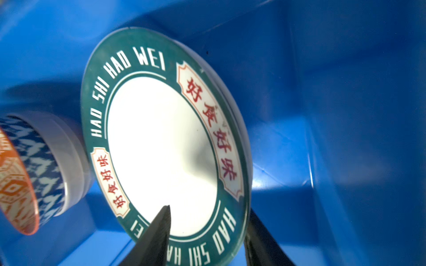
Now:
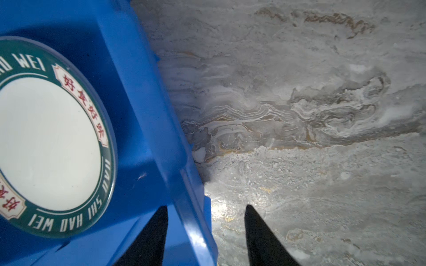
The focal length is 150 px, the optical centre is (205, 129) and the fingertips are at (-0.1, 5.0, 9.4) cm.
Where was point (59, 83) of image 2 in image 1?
[179, 89]
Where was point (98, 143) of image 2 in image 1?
[217, 181]
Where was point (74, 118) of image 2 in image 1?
[189, 137]
